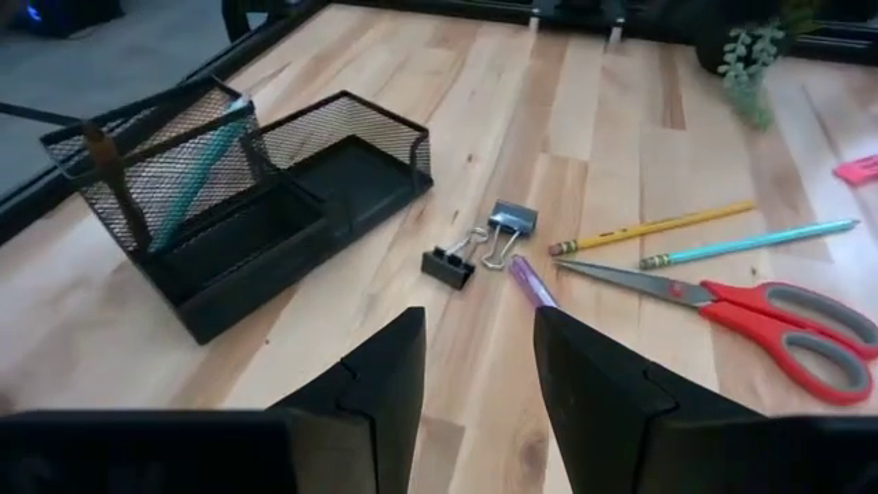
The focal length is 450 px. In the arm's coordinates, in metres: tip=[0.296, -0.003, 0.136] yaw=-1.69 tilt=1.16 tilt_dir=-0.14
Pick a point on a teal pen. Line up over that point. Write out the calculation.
Teal pen: at (199, 170)
Spot straight below the gripper: below the picture
Gap right in the picture ≈ -0.154 m
Gap up in the picture ≈ 0.158 m
Picture right, in the arm's axes = (cos(yaw), sin(yaw)) = (cos(-1.69), sin(-1.69)) = (-0.119, -0.993)
Picture up, in the arm's axes = (-sin(yaw), cos(yaw)) = (0.993, -0.119)
Move = gap right · picture right + gap up · picture up = -0.154 · (-0.119, -0.993) + 0.158 · (0.993, -0.119) = (0.175, 0.134) m
Target = tip + move = (0.296, -0.003) + (0.175, 0.134) = (0.471, 0.131) m
Length of the move = √(0.175² + 0.134²) = 0.220 m
Lined up to begin with (within 0.02 m)? 0.220 ≥ 0.02, so no
